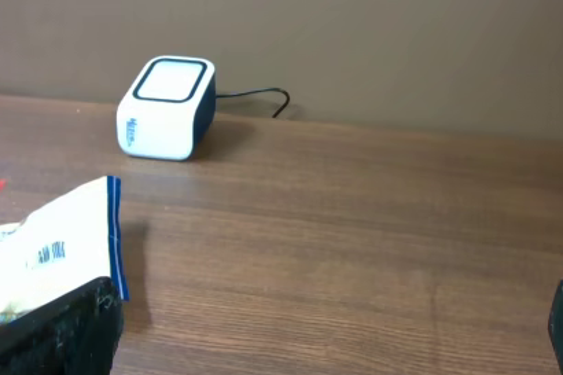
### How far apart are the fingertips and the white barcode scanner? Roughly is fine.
44 cm

